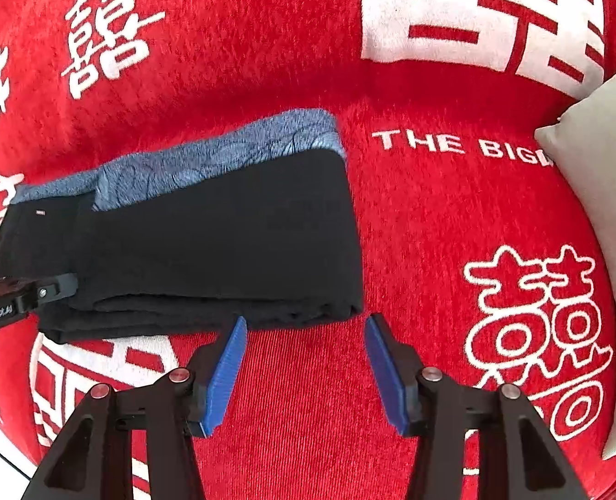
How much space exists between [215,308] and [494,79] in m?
0.349

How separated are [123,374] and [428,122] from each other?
0.385 meters

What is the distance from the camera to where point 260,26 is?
19.5 cm

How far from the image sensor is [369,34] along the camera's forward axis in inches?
7.72

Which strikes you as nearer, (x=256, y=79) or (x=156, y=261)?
(x=156, y=261)

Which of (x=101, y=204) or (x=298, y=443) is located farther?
(x=101, y=204)

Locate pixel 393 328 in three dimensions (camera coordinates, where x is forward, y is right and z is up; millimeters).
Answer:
(180, 58, -53)

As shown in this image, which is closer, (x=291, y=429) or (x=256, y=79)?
(x=291, y=429)

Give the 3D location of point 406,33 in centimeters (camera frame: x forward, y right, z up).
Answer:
(19.2, 9.2, 19.9)

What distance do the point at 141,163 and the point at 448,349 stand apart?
0.997 feet

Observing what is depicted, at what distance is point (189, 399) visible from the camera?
2.71 inches

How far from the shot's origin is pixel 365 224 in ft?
0.726

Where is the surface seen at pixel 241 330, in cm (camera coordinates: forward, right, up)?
(10.7, -2.6, -3.2)

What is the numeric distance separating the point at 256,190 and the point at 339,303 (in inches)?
3.72

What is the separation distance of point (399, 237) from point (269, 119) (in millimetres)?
149

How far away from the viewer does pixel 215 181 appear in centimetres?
20.1

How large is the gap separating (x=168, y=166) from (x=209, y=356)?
19.5 centimetres

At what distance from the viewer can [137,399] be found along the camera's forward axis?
66 millimetres

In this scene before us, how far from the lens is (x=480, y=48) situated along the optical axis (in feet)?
0.627

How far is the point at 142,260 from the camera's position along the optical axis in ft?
0.577

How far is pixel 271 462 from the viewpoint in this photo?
0.148m
